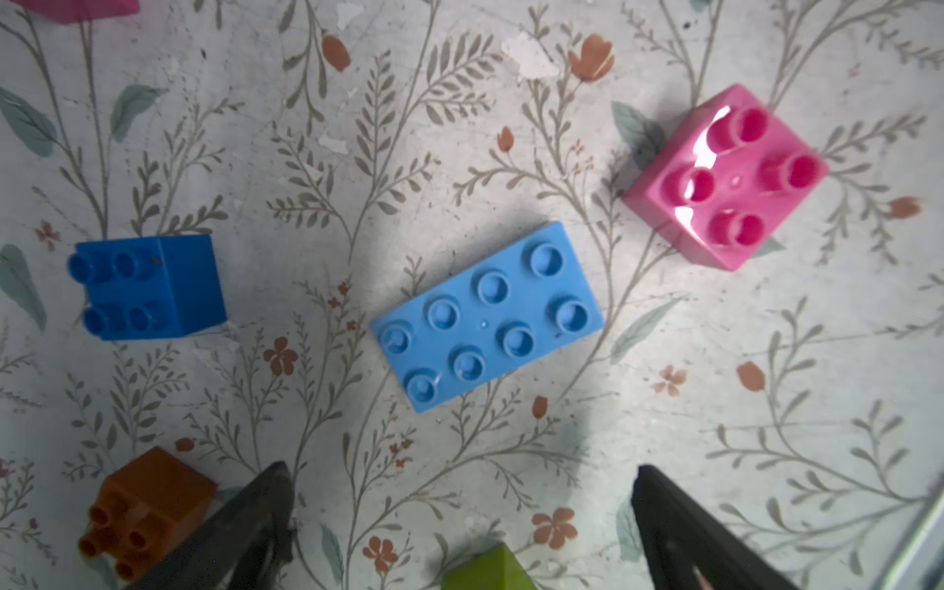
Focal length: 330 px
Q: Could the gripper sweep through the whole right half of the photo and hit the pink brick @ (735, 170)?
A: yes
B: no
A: A
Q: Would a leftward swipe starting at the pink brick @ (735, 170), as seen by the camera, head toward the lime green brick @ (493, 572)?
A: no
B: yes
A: B
